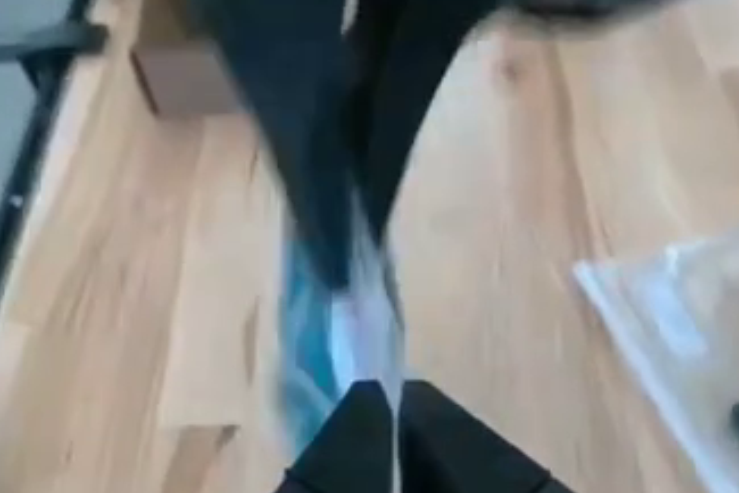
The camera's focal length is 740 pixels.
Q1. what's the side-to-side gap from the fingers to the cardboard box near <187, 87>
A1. 9.7 cm to the left

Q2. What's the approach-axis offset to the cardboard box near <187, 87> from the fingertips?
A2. 36.1 cm

